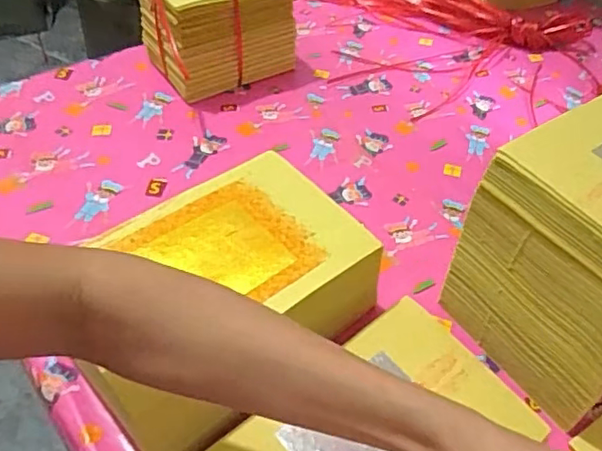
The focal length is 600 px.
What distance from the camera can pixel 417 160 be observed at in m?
0.704

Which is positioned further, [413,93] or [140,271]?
[413,93]

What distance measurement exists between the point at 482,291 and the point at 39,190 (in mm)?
466

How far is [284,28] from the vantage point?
75.7 cm

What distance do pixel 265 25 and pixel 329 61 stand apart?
5.05 inches

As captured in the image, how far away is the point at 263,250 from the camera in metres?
0.493

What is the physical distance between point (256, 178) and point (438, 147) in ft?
0.914

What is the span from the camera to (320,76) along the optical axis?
813 mm

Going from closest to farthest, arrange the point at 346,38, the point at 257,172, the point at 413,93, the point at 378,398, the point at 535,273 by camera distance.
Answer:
the point at 378,398, the point at 535,273, the point at 257,172, the point at 413,93, the point at 346,38

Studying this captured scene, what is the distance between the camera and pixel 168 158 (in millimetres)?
698

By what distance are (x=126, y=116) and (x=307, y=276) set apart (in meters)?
0.385

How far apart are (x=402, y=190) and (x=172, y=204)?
26.4cm

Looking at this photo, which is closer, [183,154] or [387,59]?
[183,154]

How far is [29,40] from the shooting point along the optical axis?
215.5 centimetres

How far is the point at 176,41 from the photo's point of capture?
721 millimetres

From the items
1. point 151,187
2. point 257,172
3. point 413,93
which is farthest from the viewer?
point 413,93

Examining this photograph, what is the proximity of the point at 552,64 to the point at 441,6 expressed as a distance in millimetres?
192

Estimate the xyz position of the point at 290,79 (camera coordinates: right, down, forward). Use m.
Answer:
(-0.014, -0.199, 0.810)

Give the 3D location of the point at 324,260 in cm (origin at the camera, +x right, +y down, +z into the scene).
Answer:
(2.0, 2.7, 48.5)

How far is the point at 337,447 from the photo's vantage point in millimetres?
445

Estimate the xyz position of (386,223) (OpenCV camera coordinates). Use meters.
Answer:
(0.092, -0.002, 0.637)

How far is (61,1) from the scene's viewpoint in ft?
7.137
